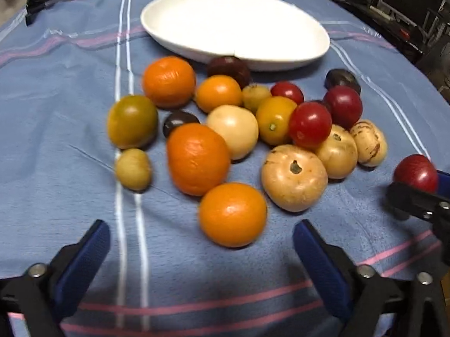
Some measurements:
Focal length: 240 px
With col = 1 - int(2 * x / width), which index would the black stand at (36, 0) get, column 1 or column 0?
Column 1

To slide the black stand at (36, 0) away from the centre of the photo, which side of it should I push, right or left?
Right

